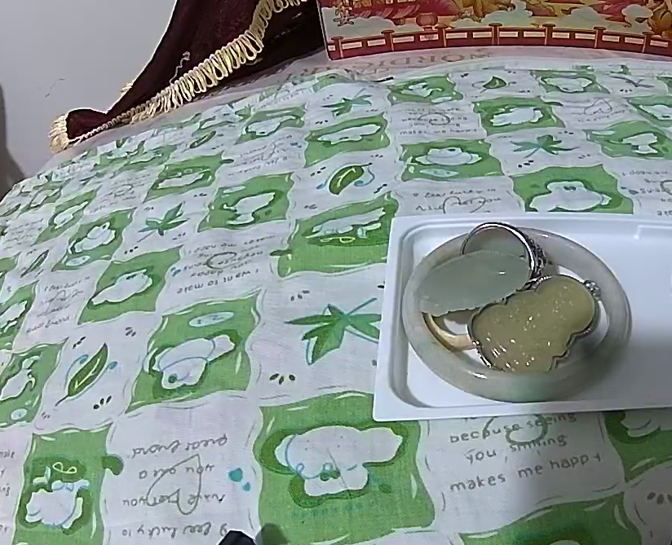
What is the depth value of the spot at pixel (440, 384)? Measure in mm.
133 mm.
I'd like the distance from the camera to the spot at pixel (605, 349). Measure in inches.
5 in.
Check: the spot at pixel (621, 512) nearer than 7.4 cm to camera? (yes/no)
No.
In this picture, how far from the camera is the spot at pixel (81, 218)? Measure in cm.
28 cm.
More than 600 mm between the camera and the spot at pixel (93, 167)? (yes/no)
No.
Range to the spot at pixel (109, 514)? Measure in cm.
12 cm.
